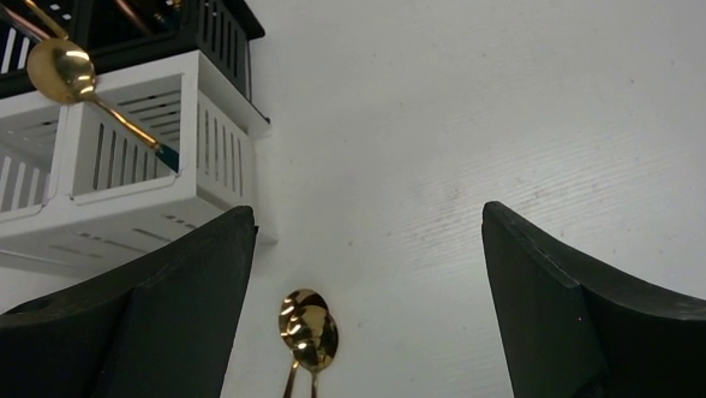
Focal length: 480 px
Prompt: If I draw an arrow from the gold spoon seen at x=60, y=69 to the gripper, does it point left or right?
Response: right

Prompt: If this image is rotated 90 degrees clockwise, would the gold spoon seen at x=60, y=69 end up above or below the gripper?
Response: above

